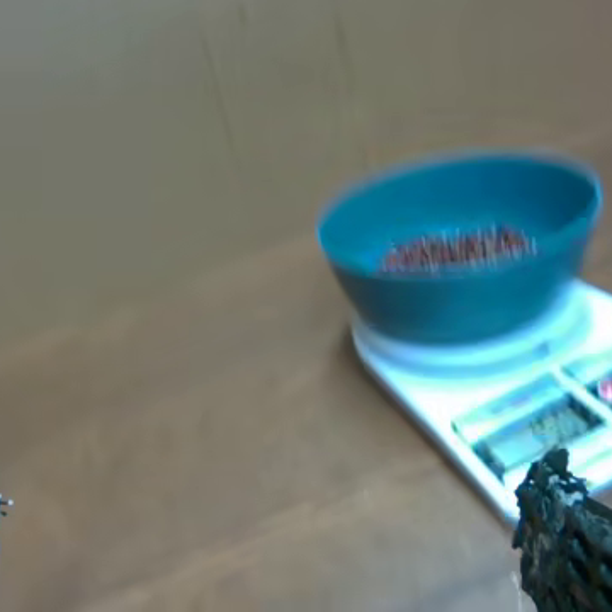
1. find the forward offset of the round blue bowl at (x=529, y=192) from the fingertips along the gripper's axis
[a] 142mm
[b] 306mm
[b] 306mm
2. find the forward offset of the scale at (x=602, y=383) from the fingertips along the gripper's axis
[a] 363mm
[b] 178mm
[b] 178mm
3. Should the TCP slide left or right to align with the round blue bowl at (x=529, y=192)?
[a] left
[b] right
[b] right
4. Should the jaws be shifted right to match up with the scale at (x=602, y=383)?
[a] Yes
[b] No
[a] Yes
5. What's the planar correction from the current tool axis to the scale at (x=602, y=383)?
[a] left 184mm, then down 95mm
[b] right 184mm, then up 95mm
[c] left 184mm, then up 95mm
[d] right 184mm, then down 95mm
[d] right 184mm, then down 95mm
